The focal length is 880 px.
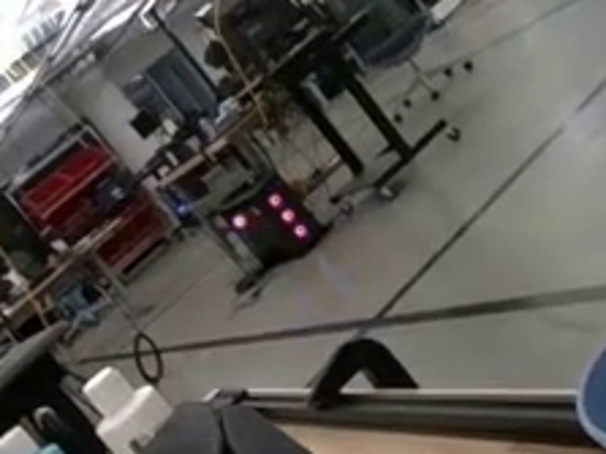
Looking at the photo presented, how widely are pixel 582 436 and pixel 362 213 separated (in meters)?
4.750

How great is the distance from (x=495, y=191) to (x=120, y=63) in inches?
90.94

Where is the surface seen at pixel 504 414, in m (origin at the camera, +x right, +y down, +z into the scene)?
(0.113, 0.109, 0.533)

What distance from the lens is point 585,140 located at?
389.8 cm

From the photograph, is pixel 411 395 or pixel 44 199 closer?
pixel 411 395

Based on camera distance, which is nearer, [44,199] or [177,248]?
[44,199]

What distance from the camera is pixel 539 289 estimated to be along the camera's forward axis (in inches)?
116.49

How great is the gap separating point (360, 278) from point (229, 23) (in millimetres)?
1645

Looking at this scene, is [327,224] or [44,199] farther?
[327,224]

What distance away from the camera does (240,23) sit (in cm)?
489.9

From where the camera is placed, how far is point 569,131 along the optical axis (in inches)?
162.71

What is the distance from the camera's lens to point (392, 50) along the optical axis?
572.8 centimetres

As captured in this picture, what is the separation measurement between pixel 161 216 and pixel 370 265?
152.7cm

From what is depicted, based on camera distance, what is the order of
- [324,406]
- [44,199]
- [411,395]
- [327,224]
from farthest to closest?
[327,224] > [44,199] > [324,406] > [411,395]

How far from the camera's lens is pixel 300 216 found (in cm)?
524.5

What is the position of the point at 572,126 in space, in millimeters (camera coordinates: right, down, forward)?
(1140, -428, 4182)

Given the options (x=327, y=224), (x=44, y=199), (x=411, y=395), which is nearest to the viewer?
(x=411, y=395)

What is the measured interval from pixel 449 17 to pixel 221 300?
2.318 m

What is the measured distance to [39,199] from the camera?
494.9 cm

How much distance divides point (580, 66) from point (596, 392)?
4.879 meters

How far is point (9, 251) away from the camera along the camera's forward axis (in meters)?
4.842

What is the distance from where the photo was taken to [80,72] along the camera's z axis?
5.057m

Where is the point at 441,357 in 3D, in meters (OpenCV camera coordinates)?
(0.430, 0.425, 2.958)
